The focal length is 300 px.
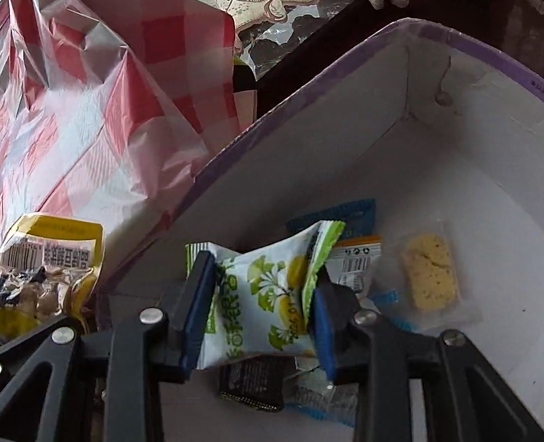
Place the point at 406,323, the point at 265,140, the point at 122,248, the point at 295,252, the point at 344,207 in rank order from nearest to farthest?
the point at 295,252 < the point at 122,248 < the point at 265,140 < the point at 406,323 < the point at 344,207

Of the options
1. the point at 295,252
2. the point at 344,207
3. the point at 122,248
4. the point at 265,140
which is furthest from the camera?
the point at 344,207

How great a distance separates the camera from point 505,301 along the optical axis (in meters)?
0.183

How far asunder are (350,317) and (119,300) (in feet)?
0.575

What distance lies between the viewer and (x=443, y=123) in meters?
0.226

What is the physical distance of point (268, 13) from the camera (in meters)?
0.793

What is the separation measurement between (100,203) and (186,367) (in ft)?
0.443

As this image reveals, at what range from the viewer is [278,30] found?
0.906 meters

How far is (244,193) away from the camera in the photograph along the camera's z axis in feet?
0.692

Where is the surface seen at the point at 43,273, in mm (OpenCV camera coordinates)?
(-109, 29, 114)

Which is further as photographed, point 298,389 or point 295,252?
point 298,389

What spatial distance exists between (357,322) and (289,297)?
0.095 ft

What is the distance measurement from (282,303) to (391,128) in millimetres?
222

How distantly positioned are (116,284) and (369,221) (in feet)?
0.645

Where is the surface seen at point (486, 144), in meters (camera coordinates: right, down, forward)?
(0.175, -0.055, 0.196)

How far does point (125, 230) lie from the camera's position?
0.157 meters

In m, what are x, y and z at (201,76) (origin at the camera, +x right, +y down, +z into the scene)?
(-0.093, -0.190, 0.362)

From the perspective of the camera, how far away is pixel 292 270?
0.107m

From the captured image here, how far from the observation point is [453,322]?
195 mm

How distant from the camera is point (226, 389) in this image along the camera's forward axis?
21.7 centimetres

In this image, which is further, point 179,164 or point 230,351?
point 179,164

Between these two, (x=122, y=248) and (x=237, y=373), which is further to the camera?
(x=237, y=373)

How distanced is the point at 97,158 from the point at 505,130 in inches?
11.62
